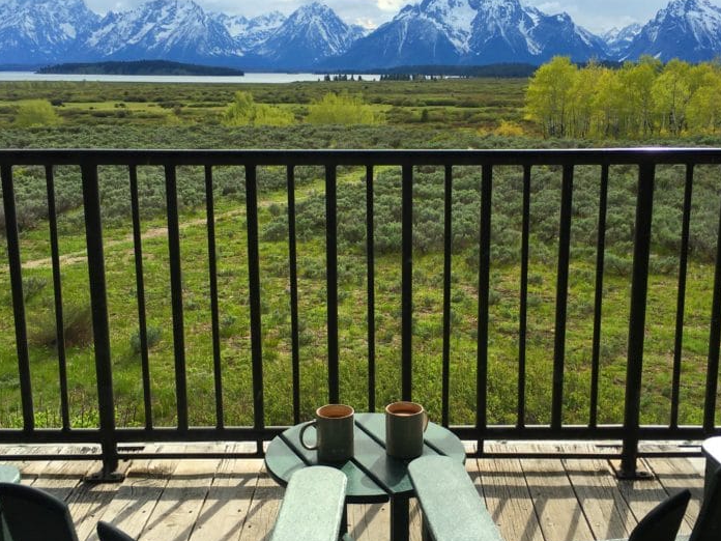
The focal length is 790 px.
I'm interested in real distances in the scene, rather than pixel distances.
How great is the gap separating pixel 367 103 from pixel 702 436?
66.7 metres

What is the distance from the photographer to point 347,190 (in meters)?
15.3

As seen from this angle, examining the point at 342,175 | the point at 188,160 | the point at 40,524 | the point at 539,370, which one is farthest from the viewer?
the point at 342,175

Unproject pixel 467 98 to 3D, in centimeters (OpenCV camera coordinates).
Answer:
(1045, -1666, 7679)

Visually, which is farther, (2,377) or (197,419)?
(2,377)

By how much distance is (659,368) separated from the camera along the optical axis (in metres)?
6.13

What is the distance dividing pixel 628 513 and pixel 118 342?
17.5 ft

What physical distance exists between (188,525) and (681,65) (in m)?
52.6

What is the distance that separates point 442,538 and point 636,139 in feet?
155

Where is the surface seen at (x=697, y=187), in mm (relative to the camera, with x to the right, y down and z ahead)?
(6878, -1702, 15908)

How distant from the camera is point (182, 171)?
1994 centimetres

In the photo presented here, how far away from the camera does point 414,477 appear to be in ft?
4.70

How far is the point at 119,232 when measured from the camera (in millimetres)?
12298

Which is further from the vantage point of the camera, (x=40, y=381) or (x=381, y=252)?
(x=381, y=252)

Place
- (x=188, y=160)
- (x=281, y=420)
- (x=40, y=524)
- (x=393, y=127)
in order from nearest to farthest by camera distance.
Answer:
(x=40, y=524) → (x=188, y=160) → (x=281, y=420) → (x=393, y=127)

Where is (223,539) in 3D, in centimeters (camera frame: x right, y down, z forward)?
(-40, 78, 233)

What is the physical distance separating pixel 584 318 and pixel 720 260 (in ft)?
16.7

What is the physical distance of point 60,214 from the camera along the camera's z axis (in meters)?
14.1

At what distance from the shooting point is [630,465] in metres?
2.71

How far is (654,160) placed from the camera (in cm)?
252

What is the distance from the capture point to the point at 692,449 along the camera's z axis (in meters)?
2.83

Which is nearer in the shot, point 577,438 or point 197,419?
point 577,438

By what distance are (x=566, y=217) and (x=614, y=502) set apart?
95 cm
